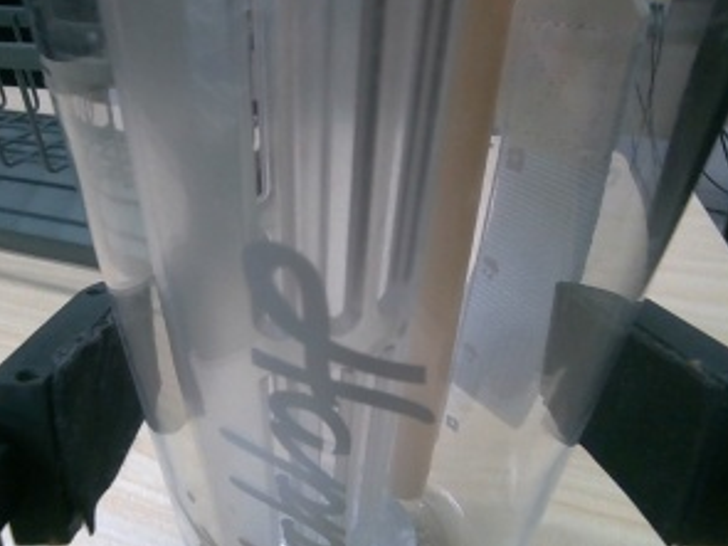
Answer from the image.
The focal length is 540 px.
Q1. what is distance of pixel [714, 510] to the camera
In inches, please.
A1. approximately 2.9 inches

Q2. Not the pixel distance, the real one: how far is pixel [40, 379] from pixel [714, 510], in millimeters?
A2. approximately 85 millimeters

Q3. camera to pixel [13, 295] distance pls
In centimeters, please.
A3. approximately 23.0 centimeters

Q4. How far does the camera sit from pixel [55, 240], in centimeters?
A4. approximately 24.8 centimeters

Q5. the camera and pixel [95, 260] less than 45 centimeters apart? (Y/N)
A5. Y

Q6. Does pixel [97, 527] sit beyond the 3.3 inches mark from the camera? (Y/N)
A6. Y

